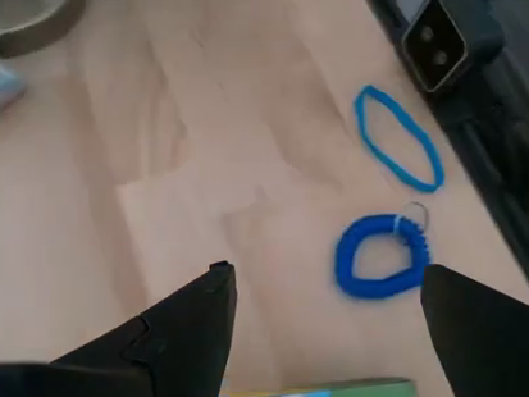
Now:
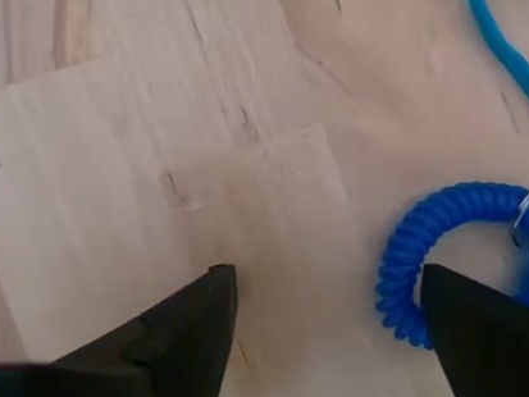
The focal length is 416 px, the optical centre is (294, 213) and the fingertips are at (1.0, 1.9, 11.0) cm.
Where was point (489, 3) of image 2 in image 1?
[371, 135]
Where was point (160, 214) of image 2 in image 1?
[220, 235]
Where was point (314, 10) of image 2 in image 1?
[291, 144]
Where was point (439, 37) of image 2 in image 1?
[350, 151]
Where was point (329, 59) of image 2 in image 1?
[299, 165]
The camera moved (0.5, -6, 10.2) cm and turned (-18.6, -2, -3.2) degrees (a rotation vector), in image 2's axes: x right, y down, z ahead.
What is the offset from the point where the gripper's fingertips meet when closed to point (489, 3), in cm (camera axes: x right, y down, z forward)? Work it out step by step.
Same point in image 1: (371, 135)
Lens distortion: small
With the camera's turn undone = (371, 135) rotated by (18.6, 2, 3.2) degrees = (406, -15)
Disparity in x = 406 - 489 = -83 px
Pixels from centre = 406 - 294 = 112 px
Depth = (focal length × move right - pixels from centre × move ahead) / disparity = (416 × 0.5 - 112 × 10.2) / (-83) = (208 - 1142.4) / (-83) = -934.4 / (-83) = 11.3 cm
Right of the camera = (x - centre x) × depth / focal length = (489 - 294) × 11.3 / 416 = 5.3 cm
Down from the camera = (y - centre y) × depth / focal length = (3 - 213) × 11.3 / 416 = -5.7 cm
Offset = (right, down, depth) - fingertips = (5.3, -5.7, 11.3) - (1.0, 1.9, 11.0) = (4.3, -7.6, 0.3) cm
If I closed now, would that point be between the fingertips? no
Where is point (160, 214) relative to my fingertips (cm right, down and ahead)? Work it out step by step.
Same point in image 1: (220, 235)
Lens distortion: small
With the camera's turn undone = (220, 235) rotated by (18.6, 2, 3.2) degrees = (235, 93)
Disparity in y = 93 - 214 = -121 px
Pixels from centre = 93 - 213 = -120 px
Depth = (focal length × move down - pixels from centre × move ahead) / disparity = (416 × (-6) - (-120) × 10.2) / (-121) = (-2496 - (-1224)) / (-121) = -1272 / (-121) = 10.5 cm
Right of the camera = (x - centre x) × depth / focal length = (160 - 294) × 10.5 / 416 = -3.4 cm
Down from the camera = (y - centre y) × depth / focal length = (214 - 213) × 10.5 / 416 = 0.0 cm
Offset = (right, down, depth) - fingertips = (-3.4, 0.0, 10.5) - (1.0, 1.9, 11.0) = (-4.4, -1.9, -0.5) cm
If I closed now, would that point be between the fingertips? no
